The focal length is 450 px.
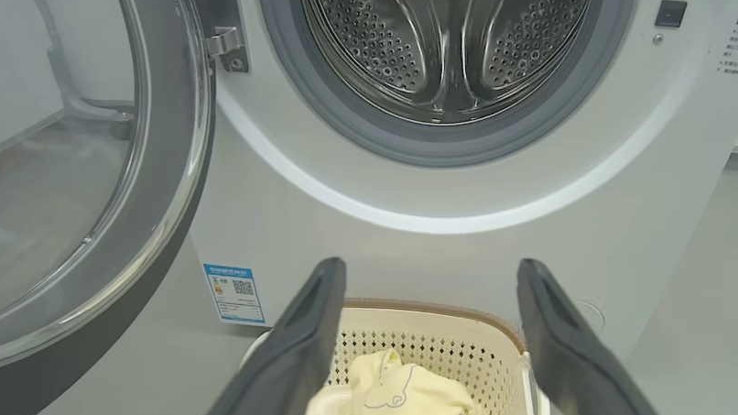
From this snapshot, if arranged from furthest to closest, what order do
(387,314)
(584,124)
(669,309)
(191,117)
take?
(669,309), (387,314), (584,124), (191,117)

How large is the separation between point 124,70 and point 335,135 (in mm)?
206

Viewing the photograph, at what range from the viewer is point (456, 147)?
0.469 metres

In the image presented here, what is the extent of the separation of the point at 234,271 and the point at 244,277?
1.4cm

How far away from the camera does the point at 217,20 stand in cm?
42.5

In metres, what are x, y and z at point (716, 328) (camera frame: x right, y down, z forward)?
(0.559, 0.197, 0.651)

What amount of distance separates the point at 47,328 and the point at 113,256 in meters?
0.069

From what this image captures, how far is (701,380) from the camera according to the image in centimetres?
57.8

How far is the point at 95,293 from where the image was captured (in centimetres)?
27.4

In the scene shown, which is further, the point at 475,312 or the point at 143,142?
the point at 475,312

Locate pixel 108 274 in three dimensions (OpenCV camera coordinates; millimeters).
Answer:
(-158, 41, 292)

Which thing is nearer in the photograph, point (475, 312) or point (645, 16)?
point (645, 16)

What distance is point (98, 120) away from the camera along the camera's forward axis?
34.3 centimetres

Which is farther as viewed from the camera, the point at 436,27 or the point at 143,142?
the point at 436,27

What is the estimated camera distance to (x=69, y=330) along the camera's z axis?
25.7 centimetres

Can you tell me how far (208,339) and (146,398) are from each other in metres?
0.106

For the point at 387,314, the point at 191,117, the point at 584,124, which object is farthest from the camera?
the point at 387,314

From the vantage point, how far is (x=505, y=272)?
52.5 centimetres

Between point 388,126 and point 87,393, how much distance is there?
53.4 cm

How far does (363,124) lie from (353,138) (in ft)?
0.066

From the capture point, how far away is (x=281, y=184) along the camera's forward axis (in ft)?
1.687

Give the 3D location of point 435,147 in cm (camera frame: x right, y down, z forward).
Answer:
(7.1, -6.3, 47.4)

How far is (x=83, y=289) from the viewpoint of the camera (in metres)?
0.285
